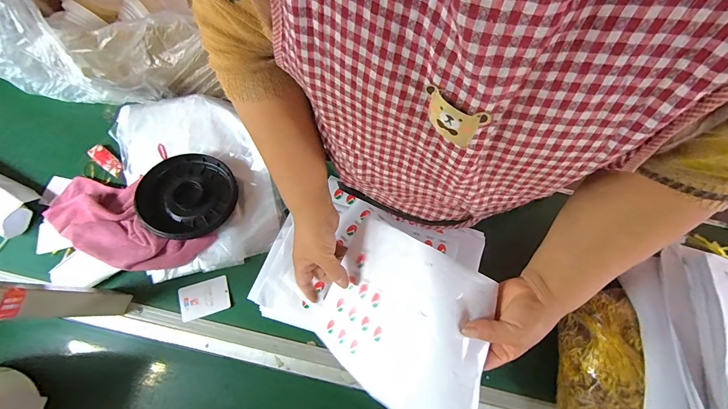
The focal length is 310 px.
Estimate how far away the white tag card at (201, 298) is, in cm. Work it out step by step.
Edge pixels: (179, 307), (229, 292)
Real size ~ 7.8 cm
Size in the image = sqrt((229 - 179)**2 + (307 - 292)**2) = 52 px
Distance = focal length * real size / size in the image = 310 * 7.8 / 52 = 46.5 cm
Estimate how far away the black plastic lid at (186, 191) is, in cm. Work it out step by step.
Edge pixels: (134, 196), (238, 196)
Real size ~ 16.5 cm
Size in the image = 238 - 134 = 104 px
Distance = focal length * real size / size in the image = 310 * 16.5 / 104 = 49.2 cm
